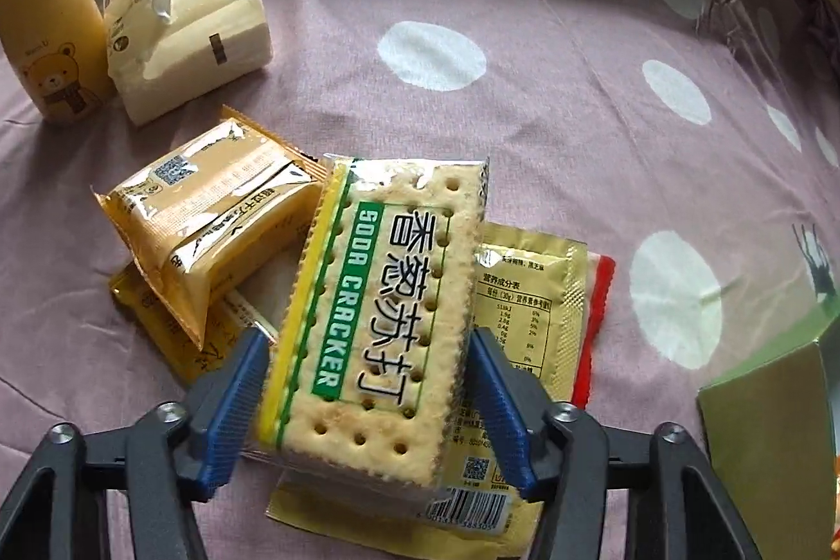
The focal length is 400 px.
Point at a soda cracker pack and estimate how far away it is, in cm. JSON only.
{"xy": [382, 307], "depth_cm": 10.7}
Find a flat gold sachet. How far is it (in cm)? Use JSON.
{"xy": [526, 307], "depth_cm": 12.5}
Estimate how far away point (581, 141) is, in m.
0.189
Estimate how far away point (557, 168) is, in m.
0.179
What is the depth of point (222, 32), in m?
0.176
